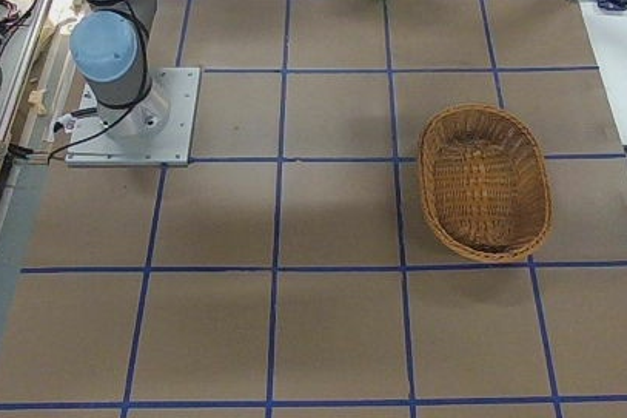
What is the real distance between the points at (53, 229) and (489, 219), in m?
0.846
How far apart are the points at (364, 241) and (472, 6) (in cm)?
69.0
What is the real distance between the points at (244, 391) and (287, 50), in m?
0.767
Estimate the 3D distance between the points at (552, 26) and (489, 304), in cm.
72.6
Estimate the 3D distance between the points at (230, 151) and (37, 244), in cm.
40.8
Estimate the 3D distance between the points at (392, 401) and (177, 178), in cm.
60.3
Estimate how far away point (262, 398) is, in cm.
95.1
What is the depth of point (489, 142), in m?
1.183
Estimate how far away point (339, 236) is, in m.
1.098
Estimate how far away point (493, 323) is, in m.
1.009
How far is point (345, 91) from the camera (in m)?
1.272
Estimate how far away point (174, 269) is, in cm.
106.7
